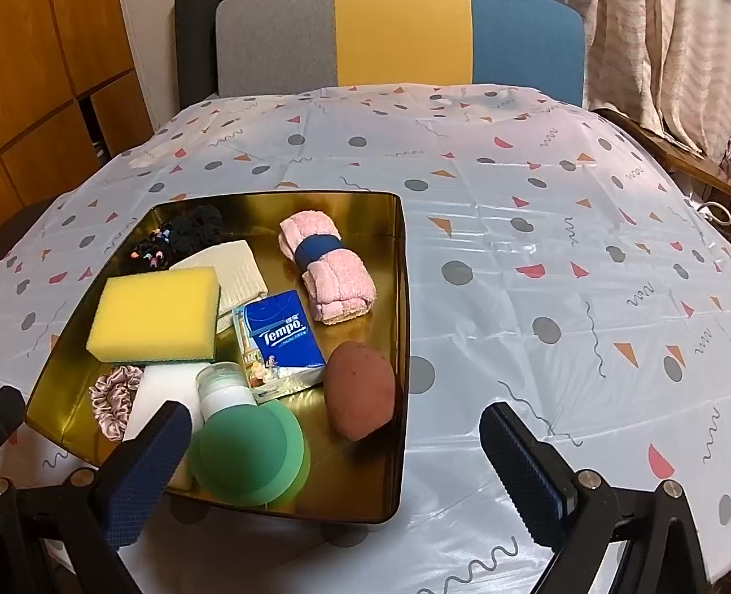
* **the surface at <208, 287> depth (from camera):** 237 mm
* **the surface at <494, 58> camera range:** 766 mm
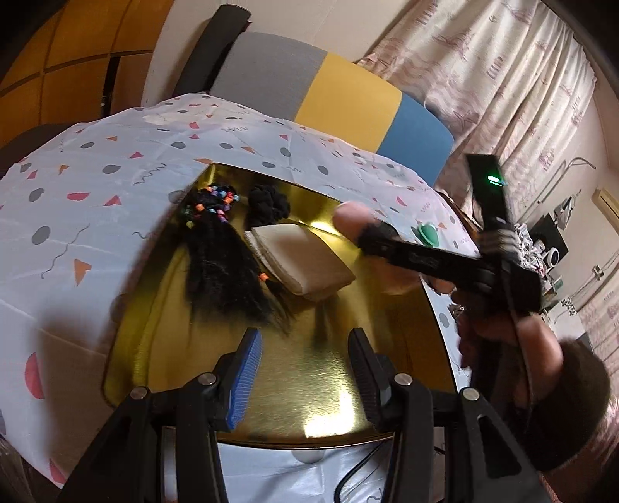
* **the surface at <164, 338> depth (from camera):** 157 mm
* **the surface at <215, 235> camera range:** 196 mm
